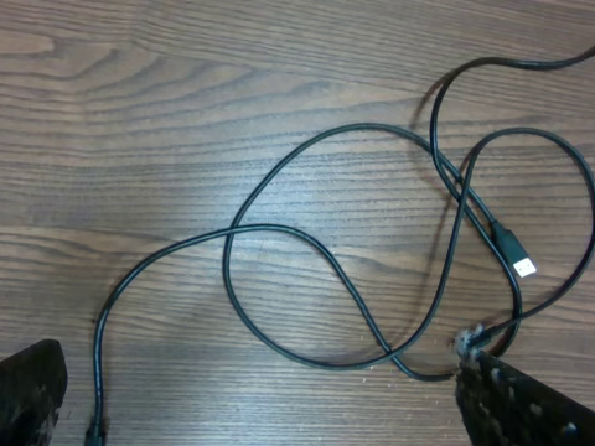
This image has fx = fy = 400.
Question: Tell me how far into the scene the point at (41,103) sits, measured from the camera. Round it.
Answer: approx. 10 inches

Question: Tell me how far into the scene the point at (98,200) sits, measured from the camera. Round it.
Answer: approx. 10 inches

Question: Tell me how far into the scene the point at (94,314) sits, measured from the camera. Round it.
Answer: approx. 10 inches

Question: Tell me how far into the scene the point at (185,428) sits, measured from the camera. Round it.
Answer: approx. 10 inches

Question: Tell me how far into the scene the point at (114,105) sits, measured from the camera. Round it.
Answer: approx. 10 inches

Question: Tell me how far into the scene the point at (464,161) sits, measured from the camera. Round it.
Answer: approx. 13 inches

